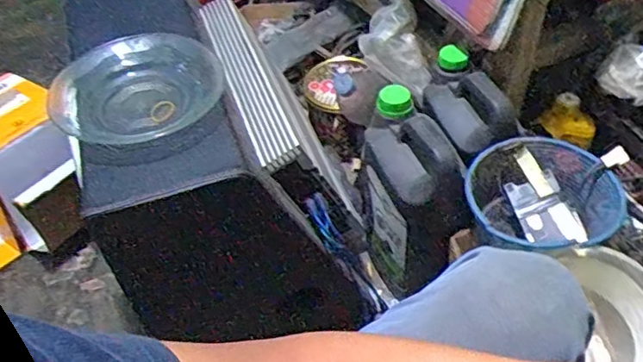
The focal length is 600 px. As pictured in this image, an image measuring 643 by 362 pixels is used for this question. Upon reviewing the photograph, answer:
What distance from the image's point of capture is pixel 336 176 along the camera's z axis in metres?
1.189

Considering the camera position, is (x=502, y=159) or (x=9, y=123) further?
(x=9, y=123)

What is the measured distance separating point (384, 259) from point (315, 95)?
14.72 inches

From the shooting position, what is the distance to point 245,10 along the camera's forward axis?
1.535m

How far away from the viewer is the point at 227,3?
3.653 feet

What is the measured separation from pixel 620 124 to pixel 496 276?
70.7 centimetres

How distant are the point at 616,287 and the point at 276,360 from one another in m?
0.585

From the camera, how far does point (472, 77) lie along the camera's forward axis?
3.002 ft

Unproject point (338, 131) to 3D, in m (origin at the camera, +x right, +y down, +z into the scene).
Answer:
(0.034, -0.099, 1.193)

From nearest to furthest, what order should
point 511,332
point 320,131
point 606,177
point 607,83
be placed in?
point 511,332 → point 606,177 → point 607,83 → point 320,131

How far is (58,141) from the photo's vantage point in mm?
999

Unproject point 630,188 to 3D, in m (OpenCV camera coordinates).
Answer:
(0.511, 0.012, 0.989)

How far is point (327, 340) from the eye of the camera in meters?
0.417

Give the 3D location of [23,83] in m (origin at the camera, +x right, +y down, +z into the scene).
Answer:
(-0.568, -0.187, 1.142)

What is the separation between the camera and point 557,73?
1.011 metres

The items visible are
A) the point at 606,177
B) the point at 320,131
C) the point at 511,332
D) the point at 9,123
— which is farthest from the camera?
the point at 320,131

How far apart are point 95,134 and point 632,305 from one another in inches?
28.51

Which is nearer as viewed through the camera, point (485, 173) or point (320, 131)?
point (485, 173)

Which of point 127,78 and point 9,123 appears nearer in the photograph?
point 127,78

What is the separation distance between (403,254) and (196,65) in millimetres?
419

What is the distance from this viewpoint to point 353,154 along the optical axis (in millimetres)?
1221

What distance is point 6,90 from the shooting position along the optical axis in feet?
3.666

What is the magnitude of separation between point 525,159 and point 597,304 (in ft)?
0.762
